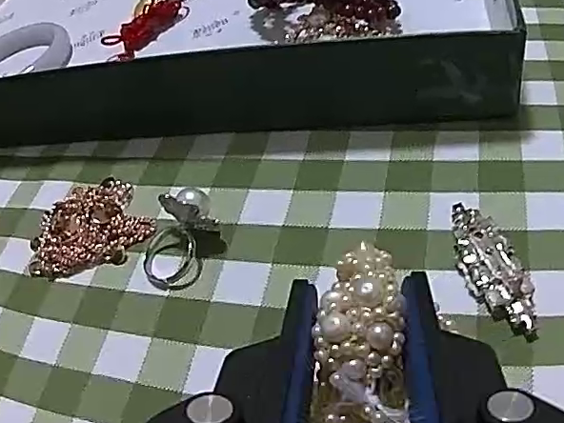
The real width of the silver brooch at pixel (492,269) is roughly 1.4 cm.
